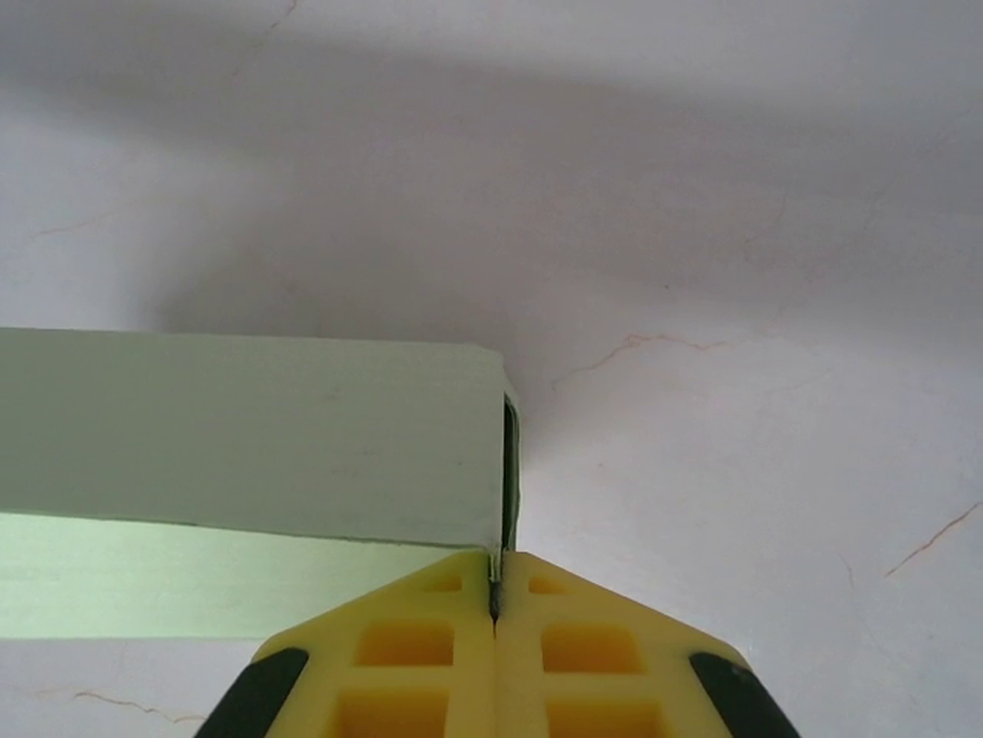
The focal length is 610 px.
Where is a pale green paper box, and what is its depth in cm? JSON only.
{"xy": [203, 485], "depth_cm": 9.3}
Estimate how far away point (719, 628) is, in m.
0.191
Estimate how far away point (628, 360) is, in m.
0.191
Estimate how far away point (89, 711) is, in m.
0.252
